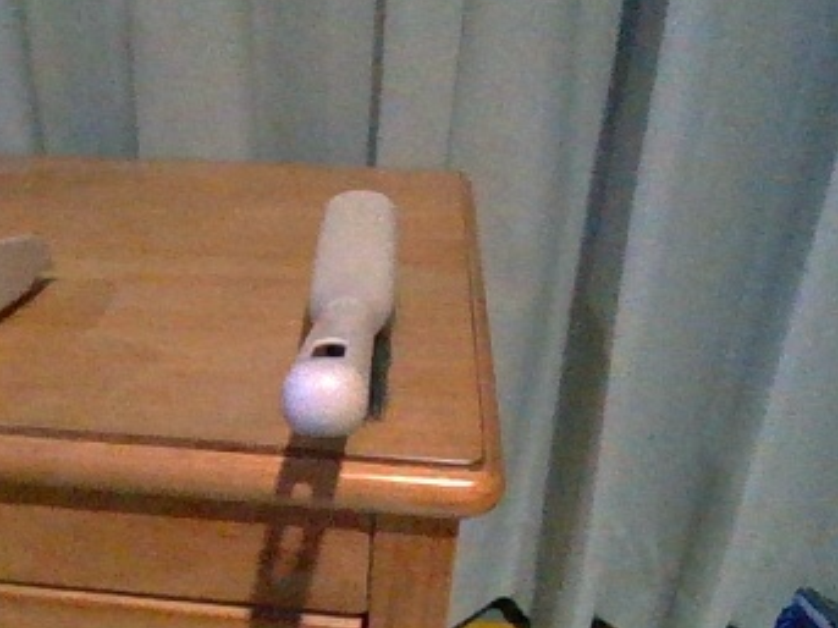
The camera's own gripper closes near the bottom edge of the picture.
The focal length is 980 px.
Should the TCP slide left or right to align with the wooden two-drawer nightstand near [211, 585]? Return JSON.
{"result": "left"}

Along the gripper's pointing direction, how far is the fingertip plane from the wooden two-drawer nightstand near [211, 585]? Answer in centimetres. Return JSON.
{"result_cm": 27.6}

